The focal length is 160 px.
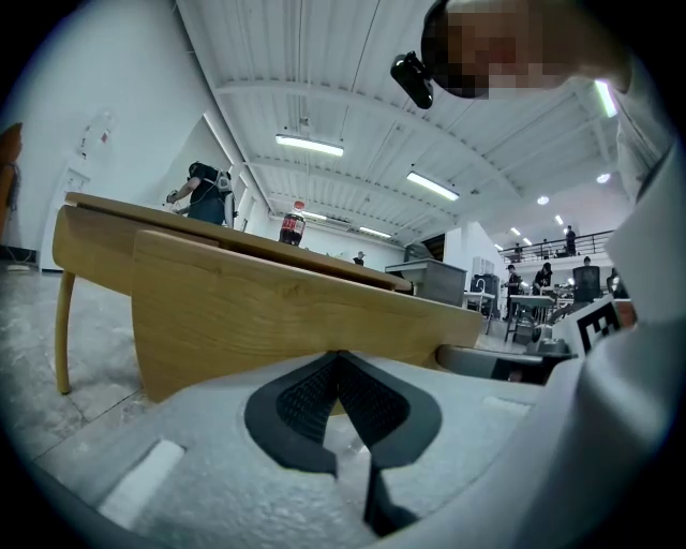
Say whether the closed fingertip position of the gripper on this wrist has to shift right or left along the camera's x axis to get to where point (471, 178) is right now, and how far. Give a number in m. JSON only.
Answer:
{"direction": "right", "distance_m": 2.550}

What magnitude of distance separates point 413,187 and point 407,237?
2.494 meters

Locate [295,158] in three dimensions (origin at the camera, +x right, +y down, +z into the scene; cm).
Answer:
(-96.8, -253.8, 306.6)

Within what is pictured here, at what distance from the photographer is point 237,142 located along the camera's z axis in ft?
7.700

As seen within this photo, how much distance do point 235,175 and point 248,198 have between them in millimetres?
1024

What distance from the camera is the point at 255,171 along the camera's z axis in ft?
11.289

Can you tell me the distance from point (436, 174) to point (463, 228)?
1.807m

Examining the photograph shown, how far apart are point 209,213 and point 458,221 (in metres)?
5.294

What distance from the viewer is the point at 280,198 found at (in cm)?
479.2

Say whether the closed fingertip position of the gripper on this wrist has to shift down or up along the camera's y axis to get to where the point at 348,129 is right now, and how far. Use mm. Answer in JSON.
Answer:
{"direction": "up", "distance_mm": 2419}

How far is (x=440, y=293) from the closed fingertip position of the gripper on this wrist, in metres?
1.351

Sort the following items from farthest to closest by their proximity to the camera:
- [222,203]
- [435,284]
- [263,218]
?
[263,218]
[222,203]
[435,284]

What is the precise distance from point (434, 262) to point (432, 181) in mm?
2279

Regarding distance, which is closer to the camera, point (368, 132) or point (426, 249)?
point (368, 132)

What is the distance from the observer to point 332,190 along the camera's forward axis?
4.169 m

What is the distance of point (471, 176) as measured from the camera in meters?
2.320

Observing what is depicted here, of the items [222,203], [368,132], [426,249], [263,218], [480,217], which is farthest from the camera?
[426,249]

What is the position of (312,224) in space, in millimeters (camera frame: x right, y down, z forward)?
(-898, -1626, 5239)

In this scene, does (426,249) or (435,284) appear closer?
(435,284)

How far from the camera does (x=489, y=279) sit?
2.934 meters

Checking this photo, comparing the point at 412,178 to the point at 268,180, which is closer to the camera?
the point at 412,178

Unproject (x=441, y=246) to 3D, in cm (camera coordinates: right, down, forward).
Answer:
(366.4, -98.4, 525.0)

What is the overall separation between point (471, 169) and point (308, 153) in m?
3.115

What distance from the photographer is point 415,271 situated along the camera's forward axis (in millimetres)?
1359

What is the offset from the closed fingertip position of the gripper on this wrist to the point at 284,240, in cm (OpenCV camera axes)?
(-14.9, -13.7, 29.1)

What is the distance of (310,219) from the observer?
5235 millimetres

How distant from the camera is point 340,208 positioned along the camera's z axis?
5126 millimetres
